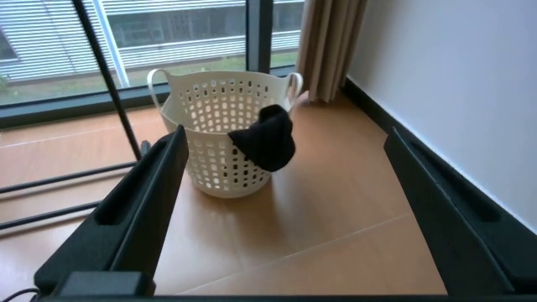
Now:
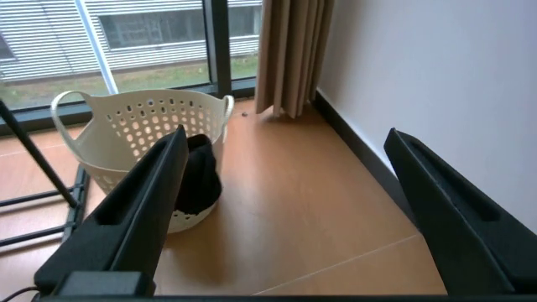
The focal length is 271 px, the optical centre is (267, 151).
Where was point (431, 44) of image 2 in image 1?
[465, 30]
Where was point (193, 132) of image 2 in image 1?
[249, 110]
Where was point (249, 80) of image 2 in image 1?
[283, 69]
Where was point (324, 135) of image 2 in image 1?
[356, 118]
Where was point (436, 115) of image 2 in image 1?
[469, 91]
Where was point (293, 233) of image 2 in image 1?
[341, 198]
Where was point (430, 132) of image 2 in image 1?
[463, 107]
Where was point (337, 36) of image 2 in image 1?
[370, 27]
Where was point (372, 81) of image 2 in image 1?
[405, 66]
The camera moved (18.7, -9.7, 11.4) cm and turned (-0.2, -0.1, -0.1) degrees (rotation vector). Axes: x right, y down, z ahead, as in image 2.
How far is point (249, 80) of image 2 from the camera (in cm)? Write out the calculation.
Same point in image 1: (283, 69)
Lens distortion: small
Without the rotation = (283, 69) rotated by (0.2, 0.1, 0.1) degrees = (284, 68)
Disparity in x = 284 - 249 = 35 px
Pixels from centre = 284 - 267 = 17 px
Depth = (focal length × move right - pixels from centre × move ahead) / disparity = (271 × 18.7 - 17 × 11.4) / 35 = (5067.7 - 193.8) / 35 = 4873.9 / 35 = 139.3 cm
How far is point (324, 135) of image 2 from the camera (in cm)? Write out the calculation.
Same point in image 1: (356, 118)
Lens distortion: small
Without the rotation = (356, 118) rotated by (0.2, 0.1, 0.1) degrees = (357, 117)
Disparity in x = 357 - 324 = 33 px
Pixels from centre = 357 - 267 = 90 px
Depth = (focal length × move right - pixels from centre × move ahead) / disparity = (271 × 18.7 - 90 × 11.4) / 33 = (5067.7 - 1026) / 33 = 4041.7 / 33 = 122.5 cm
